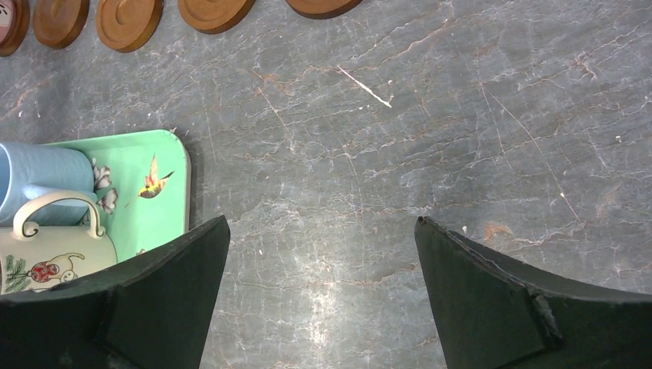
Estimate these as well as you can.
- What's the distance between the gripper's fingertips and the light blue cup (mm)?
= 385
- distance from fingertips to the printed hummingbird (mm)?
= 308
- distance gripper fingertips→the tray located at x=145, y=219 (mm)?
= 316
